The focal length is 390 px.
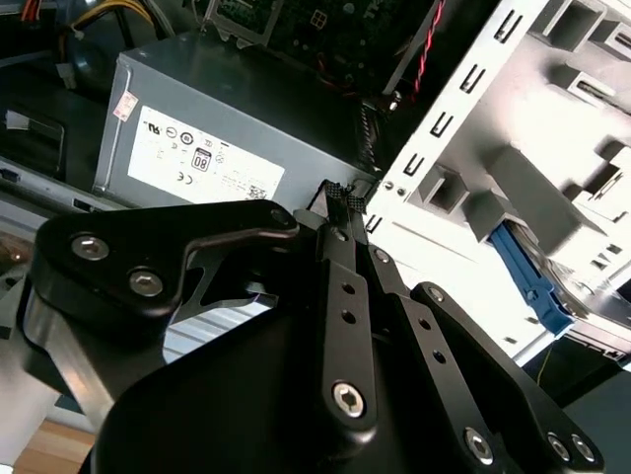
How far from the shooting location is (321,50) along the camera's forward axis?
0.982 ft

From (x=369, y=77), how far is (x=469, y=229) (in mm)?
193

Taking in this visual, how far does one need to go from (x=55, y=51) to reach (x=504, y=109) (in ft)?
1.221

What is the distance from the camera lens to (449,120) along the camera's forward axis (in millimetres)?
174

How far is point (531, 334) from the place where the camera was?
48.1cm

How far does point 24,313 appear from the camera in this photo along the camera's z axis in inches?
3.06

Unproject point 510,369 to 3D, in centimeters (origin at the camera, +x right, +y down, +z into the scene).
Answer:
(4.8, 3.3, 9.6)

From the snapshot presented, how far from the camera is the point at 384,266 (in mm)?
125

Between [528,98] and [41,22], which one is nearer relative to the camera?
[41,22]

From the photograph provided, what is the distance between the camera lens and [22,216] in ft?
0.717

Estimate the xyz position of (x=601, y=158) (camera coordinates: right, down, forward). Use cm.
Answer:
(25.9, -6.9, 34.7)

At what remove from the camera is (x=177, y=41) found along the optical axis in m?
0.232

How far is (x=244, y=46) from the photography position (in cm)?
28.1

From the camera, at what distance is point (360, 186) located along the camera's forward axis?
210mm

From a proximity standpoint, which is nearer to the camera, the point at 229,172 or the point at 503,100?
the point at 229,172

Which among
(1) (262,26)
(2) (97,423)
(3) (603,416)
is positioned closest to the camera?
(2) (97,423)

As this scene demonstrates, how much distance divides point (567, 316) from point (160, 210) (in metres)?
0.269

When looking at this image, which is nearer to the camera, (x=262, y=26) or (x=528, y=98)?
(x=262, y=26)

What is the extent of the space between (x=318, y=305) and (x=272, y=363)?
0.67 inches

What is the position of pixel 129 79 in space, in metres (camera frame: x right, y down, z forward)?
(-0.089, -0.075, 0.186)

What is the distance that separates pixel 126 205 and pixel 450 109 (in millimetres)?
181

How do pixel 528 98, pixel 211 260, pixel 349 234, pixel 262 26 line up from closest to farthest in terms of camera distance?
pixel 211 260, pixel 349 234, pixel 262 26, pixel 528 98

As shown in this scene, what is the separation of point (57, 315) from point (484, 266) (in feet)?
1.408
